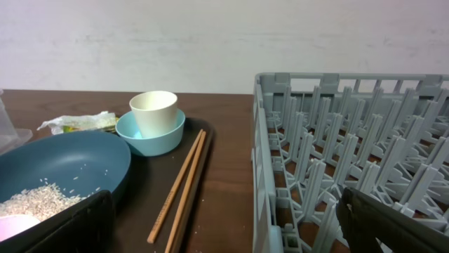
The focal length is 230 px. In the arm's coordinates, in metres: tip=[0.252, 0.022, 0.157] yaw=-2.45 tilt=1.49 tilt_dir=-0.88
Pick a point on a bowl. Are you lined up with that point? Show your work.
Bowl: at (145, 147)
Where the gripper would land, going straight down: below the picture
Error right in the picture ≈ -0.130 m
Error up in the picture ≈ 0.238 m
Picture right, in the arm's axes = (cos(yaw), sin(yaw)) = (cos(-2.45), sin(-2.45)) = (-0.770, -0.638)
Picture up, in the arm's axes = (-sin(yaw), cos(yaw)) = (0.638, -0.770)
Move = error right · picture right + error up · picture up = -0.130 · (-0.770, -0.638) + 0.238 · (0.638, -0.770) = (0.252, -0.100) m
Goal = tip + move = (0.252, 0.022) + (0.252, -0.100) = (0.504, -0.078) m
Distance to move = √(0.252² + (-0.100)²) = 0.271 m
Lined up (within 0.02 m)? 0.271 ≥ 0.02, so no
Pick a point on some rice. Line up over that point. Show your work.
Rice: at (39, 202)
Where the gripper would land, going straight down: below the picture
Error right in the picture ≈ -0.248 m
Error up in the picture ≈ 0.144 m
Picture right, in the arm's axes = (cos(yaw), sin(yaw)) = (cos(-2.45), sin(-2.45)) = (-0.770, -0.638)
Picture up, in the arm's axes = (-sin(yaw), cos(yaw)) = (0.638, -0.770)
Move = error right · picture right + error up · picture up = -0.248 · (-0.770, -0.638) + 0.144 · (0.638, -0.770) = (0.283, 0.047) m
Goal = tip + move = (0.252, 0.022) + (0.283, 0.047) = (0.535, 0.069) m
Distance to move = √(0.283² + 0.047²) = 0.287 m
Lined up before the move (within 0.02 m)? 0.287 ≥ 0.02, so no
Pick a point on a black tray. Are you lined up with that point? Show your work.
Black tray: at (153, 171)
Where the gripper would land, going straight down: below the picture
Error right in the picture ≈ -0.115 m
Error up in the picture ≈ 0.208 m
Picture right, in the arm's axes = (cos(yaw), sin(yaw)) = (cos(-2.45), sin(-2.45)) = (-0.770, -0.638)
Picture up, in the arm's axes = (-sin(yaw), cos(yaw)) = (0.638, -0.770)
Move = error right · picture right + error up · picture up = -0.115 · (-0.770, -0.638) + 0.208 · (0.638, -0.770) = (0.221, -0.087) m
Goal = tip + move = (0.252, 0.022) + (0.221, -0.087) = (0.473, -0.065) m
Distance to move = √(0.221² + (-0.087)²) = 0.238 m
Lined up (within 0.02 m)? 0.238 ≥ 0.02, so no
